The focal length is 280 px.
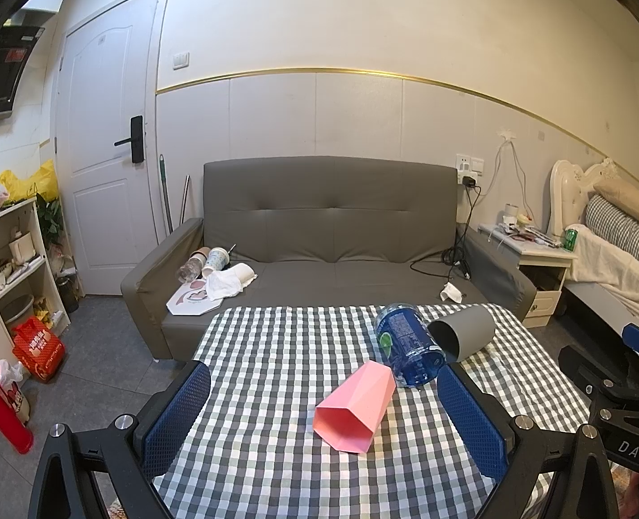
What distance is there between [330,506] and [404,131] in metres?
1.354

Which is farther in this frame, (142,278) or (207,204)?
(207,204)

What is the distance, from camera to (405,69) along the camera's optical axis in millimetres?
1047

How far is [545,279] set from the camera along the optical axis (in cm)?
121.9

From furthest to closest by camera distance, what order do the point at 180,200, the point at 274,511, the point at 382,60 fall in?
the point at 180,200 → the point at 382,60 → the point at 274,511

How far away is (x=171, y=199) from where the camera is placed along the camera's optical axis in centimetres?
126.5

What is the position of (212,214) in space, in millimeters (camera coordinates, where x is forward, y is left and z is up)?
(1185, 488, 213)

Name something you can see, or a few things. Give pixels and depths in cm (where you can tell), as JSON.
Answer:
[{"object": "grey cup", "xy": [466, 339], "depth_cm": 32.4}, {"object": "pink faceted cup", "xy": [356, 409], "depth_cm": 22.1}, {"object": "checked tablecloth", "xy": [262, 471], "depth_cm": 21.0}, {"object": "blue labelled cup", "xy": [408, 346], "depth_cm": 30.7}, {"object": "red bottle", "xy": [4, 409]}, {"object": "shelf", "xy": [11, 265]}]

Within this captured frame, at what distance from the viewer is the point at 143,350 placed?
105.9 cm

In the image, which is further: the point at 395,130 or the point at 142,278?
the point at 395,130

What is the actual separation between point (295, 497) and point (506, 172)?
5.389 feet

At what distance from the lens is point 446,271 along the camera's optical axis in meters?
1.113

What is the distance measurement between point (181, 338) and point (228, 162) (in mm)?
774

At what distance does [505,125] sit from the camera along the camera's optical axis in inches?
44.00

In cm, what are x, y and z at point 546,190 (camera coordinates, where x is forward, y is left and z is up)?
(124.4, -139.1, 46.8)

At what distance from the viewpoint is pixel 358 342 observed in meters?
0.408

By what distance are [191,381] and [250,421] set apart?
233mm

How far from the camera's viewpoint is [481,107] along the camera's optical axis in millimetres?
1095
